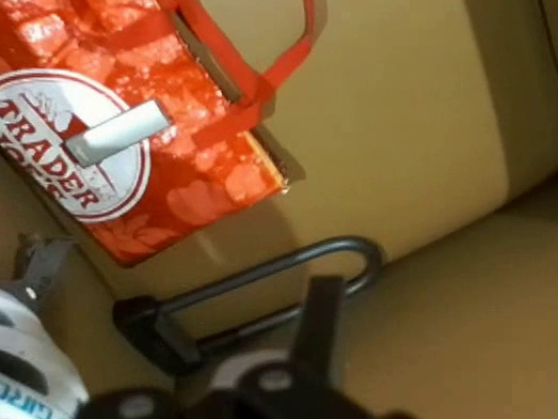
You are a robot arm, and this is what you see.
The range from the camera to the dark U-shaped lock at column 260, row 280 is eighty-eight centimetres.
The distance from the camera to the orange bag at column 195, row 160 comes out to seventy-six centimetres.
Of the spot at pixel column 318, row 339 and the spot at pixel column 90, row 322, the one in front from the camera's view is the spot at pixel column 318, row 339.
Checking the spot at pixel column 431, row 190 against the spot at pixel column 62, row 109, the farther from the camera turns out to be the spot at pixel column 431, row 190.
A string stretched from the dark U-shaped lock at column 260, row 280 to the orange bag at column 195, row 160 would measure eighteen centimetres.
